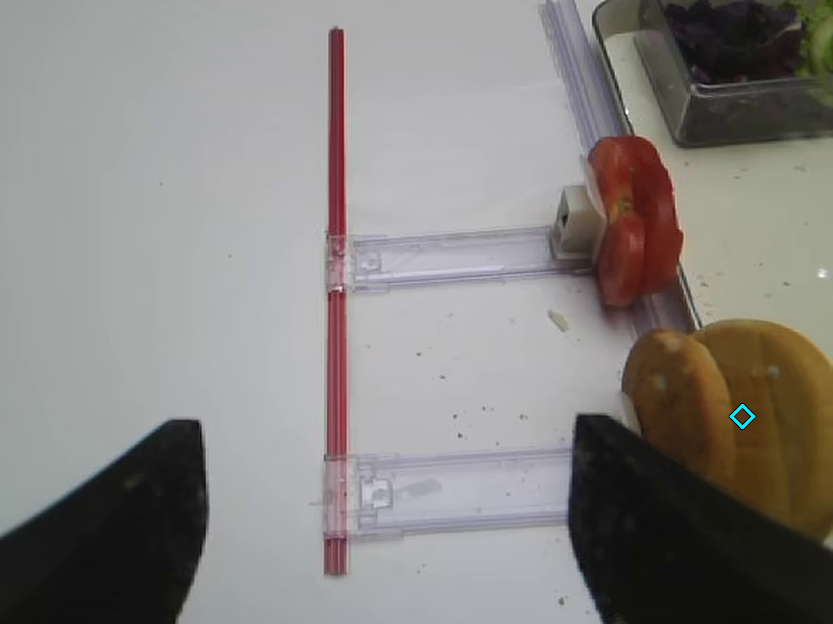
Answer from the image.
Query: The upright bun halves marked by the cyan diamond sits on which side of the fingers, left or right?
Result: Right
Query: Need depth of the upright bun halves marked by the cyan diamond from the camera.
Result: Around 271 mm
